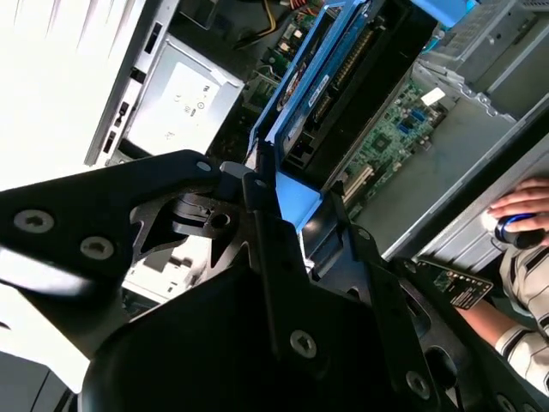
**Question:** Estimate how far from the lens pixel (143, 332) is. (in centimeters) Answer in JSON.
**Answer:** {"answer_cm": 5.9}

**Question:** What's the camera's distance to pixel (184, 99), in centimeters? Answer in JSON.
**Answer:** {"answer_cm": 32.4}

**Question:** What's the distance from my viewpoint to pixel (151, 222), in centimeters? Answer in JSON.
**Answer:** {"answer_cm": 9.4}

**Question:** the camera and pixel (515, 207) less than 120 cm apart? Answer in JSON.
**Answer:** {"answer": true}

